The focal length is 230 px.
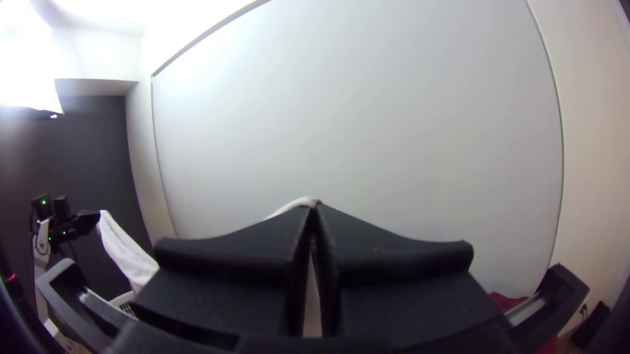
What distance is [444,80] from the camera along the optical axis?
1.791ft

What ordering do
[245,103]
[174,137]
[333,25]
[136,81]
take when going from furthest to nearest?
1. [136,81]
2. [174,137]
3. [245,103]
4. [333,25]

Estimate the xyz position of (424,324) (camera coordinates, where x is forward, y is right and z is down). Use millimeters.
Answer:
(26, 18, 30)

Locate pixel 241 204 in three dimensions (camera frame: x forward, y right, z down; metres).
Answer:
(0.870, -0.304, 0.221)

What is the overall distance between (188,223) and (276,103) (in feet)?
2.77

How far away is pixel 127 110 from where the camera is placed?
129.3cm

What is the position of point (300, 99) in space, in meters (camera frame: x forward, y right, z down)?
(0.724, -0.050, -0.167)

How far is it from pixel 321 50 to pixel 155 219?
59.02 inches

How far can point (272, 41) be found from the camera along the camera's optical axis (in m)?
0.74

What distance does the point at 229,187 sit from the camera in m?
0.89

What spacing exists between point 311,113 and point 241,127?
0.969ft

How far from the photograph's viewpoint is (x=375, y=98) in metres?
0.63

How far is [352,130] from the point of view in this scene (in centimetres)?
67.0

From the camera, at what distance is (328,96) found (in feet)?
2.25

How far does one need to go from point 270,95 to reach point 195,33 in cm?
60.4

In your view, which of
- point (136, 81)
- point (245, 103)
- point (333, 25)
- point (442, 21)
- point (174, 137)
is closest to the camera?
point (442, 21)

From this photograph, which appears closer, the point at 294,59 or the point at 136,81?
the point at 294,59

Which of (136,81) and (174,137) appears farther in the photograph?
(136,81)

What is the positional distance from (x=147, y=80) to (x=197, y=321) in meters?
1.61

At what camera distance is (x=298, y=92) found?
723mm

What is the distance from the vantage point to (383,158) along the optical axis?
0.64 m

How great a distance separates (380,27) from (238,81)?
0.56 m
